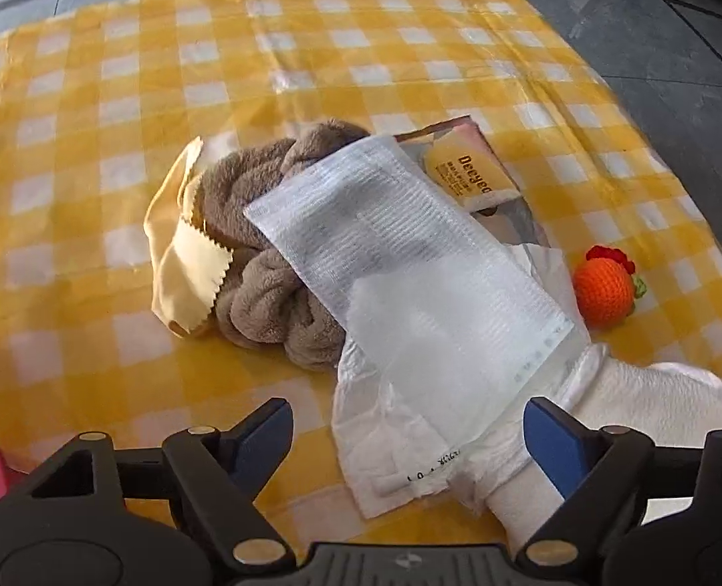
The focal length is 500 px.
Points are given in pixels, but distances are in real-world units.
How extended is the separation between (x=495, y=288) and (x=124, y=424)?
178 mm

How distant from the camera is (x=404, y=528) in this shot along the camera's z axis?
8.34 inches

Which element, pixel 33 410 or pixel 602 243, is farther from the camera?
pixel 602 243

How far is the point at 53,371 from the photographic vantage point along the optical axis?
0.210 m

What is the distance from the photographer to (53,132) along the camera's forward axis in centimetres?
27.0

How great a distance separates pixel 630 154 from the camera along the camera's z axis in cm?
36.6

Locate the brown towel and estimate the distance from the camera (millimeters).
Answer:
[270, 270], 207 millimeters

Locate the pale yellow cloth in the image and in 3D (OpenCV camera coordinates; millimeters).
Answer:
(185, 256), at (-83, -17, 226)

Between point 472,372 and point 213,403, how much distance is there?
0.118m

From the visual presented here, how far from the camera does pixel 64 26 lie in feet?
1.039

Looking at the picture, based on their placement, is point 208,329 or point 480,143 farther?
point 480,143

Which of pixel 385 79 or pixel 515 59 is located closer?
pixel 385 79

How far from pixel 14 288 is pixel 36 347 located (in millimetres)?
38

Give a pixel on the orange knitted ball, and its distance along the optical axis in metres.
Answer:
[602,290], 0.259 metres

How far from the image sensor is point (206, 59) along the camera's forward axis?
321mm

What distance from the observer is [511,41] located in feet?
1.325

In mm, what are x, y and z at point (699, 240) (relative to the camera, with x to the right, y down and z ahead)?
(272, -42, 337)

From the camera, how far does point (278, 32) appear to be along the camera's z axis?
0.348 meters

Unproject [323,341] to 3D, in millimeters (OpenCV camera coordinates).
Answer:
(-15, 20, 203)

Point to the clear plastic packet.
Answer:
[406, 276]

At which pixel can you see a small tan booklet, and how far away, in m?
(466, 174), 0.274 m

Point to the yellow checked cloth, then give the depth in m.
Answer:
[69,109], 0.280 m
